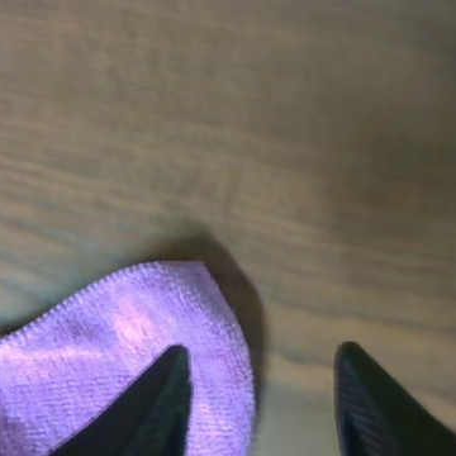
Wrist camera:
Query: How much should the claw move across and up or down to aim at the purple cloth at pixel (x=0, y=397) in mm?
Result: The offset is 123 millimeters to the left and 84 millimeters down.
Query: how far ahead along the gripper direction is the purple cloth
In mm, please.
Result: Looks like 71 millimeters.
